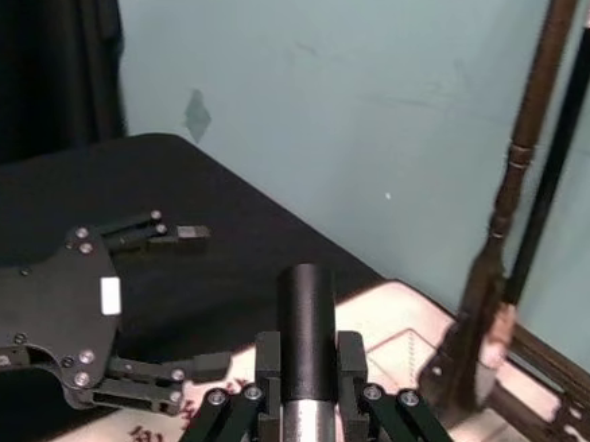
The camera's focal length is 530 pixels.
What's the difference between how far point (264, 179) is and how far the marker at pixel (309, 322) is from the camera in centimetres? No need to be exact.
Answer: about 46 centimeters
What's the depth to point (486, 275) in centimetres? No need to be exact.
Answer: about 29 centimeters
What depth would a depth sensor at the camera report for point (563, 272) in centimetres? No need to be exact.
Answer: about 37 centimeters
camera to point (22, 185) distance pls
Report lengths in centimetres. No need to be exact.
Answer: about 62 centimeters
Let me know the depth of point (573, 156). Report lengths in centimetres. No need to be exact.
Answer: about 34 centimeters
